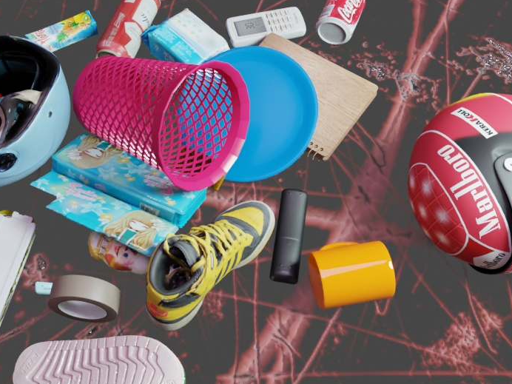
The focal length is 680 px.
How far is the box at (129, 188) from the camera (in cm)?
99.2
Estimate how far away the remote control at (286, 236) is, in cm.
98.5
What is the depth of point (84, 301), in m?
0.892
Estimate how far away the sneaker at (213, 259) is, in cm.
92.4
